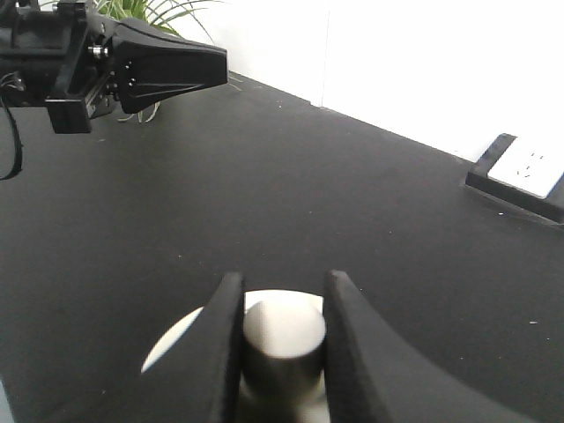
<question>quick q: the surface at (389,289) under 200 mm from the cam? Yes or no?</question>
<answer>No</answer>
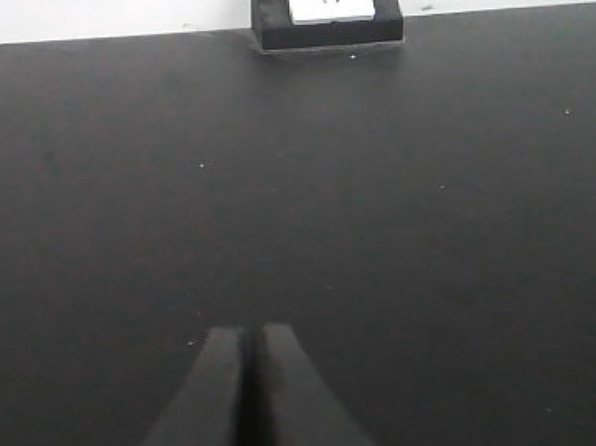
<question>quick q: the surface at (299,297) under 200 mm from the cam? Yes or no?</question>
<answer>No</answer>
